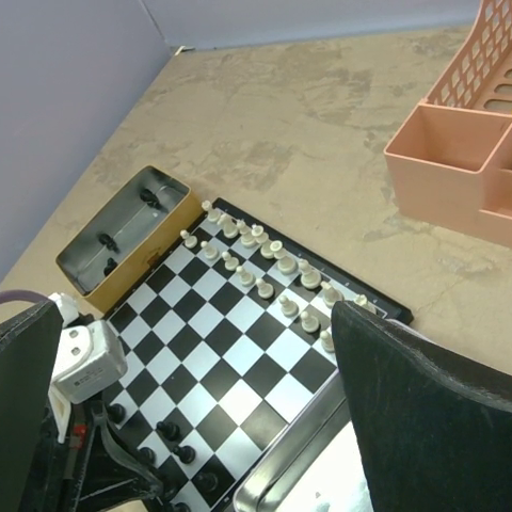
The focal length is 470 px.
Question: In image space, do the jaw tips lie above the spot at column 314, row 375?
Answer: Yes

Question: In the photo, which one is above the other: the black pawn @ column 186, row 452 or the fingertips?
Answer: The fingertips

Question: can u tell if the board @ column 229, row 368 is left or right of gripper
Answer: Right

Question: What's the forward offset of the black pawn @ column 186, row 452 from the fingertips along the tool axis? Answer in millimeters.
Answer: Around 44mm

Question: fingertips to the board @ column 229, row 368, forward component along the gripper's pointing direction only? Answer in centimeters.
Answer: Around 11.8cm

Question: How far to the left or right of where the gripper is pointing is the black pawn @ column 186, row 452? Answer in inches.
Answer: Left 0.4in

